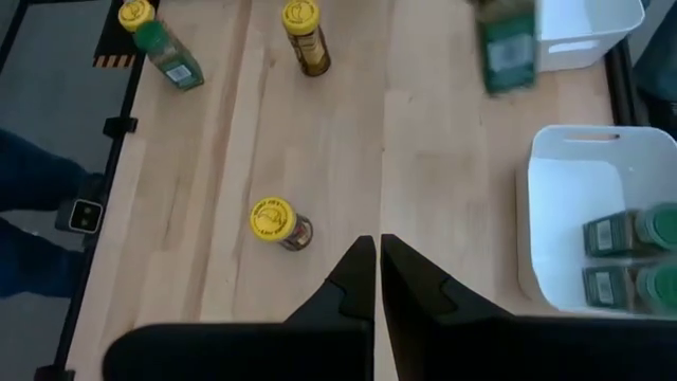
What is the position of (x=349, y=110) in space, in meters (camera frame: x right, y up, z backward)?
(0.016, 0.122, -0.508)

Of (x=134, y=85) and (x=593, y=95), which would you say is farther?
(x=134, y=85)

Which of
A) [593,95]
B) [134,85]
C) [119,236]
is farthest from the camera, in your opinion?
[134,85]

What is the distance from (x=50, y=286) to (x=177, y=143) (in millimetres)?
711

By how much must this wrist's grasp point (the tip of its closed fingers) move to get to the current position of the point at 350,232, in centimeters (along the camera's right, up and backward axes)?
(0.5, -3.4, -34.8)

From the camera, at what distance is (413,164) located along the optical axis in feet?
1.544

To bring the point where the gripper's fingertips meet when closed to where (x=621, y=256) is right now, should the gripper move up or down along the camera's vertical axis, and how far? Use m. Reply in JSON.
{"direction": "down", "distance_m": 0.047}

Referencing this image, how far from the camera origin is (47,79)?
1785 millimetres

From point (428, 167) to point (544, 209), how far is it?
0.151 metres

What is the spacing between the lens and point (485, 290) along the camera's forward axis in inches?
16.30

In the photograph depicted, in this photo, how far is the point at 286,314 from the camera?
17.33 inches

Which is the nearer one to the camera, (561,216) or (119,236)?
(561,216)

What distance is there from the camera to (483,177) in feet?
1.482

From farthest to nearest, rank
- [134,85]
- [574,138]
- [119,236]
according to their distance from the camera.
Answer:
[134,85]
[119,236]
[574,138]

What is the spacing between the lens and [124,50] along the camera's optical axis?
5.723ft

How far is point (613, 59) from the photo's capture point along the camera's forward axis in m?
0.456

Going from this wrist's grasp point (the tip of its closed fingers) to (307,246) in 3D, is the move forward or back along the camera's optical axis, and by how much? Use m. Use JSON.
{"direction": "forward", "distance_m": 0.351}

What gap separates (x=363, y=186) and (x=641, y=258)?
30.3 cm

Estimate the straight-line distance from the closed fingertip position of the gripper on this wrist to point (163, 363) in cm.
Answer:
7.8

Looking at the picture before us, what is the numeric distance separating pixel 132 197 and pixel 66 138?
155.2 centimetres

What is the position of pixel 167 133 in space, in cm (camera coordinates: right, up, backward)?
(-27.4, 9.4, -54.3)

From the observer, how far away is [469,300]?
6.6 centimetres

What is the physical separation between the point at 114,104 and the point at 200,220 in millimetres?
1553

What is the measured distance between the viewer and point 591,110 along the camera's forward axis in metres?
0.455

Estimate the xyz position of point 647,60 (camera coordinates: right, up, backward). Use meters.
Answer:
(0.410, 0.175, -0.450)

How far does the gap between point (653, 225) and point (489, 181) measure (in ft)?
0.566

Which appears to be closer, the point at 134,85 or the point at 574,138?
the point at 574,138
